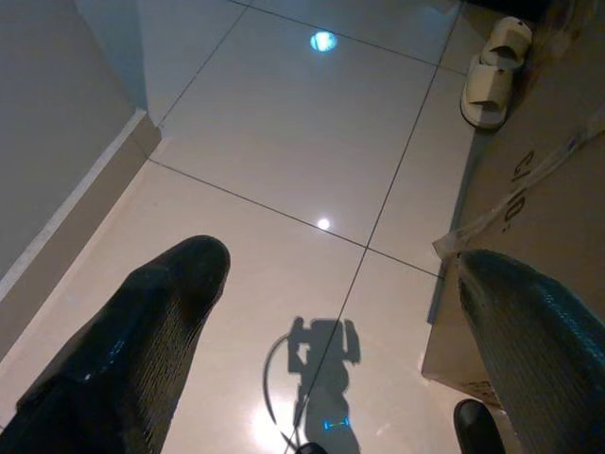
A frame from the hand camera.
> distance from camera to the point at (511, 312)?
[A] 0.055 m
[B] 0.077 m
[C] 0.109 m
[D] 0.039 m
B
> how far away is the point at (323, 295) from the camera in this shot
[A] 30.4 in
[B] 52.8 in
A
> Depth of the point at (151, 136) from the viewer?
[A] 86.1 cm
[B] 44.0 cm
A
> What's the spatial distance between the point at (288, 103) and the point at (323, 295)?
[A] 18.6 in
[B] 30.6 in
A
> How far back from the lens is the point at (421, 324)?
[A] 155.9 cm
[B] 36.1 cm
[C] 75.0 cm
C
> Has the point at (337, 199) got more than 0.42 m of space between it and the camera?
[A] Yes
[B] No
A
